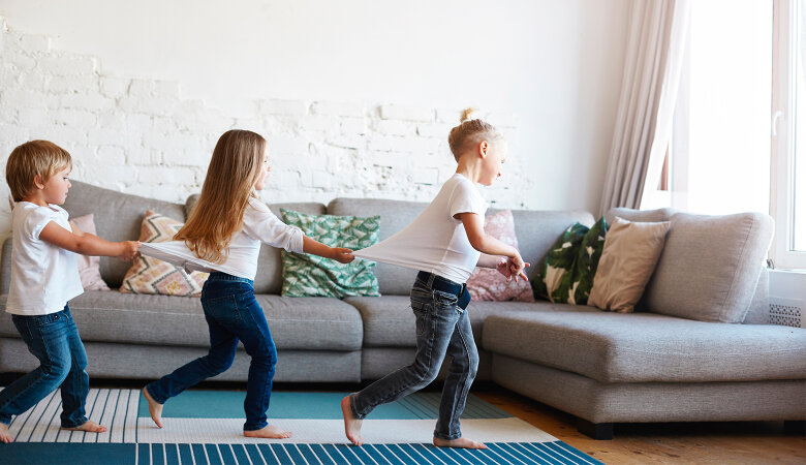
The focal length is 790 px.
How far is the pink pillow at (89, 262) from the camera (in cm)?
347.7
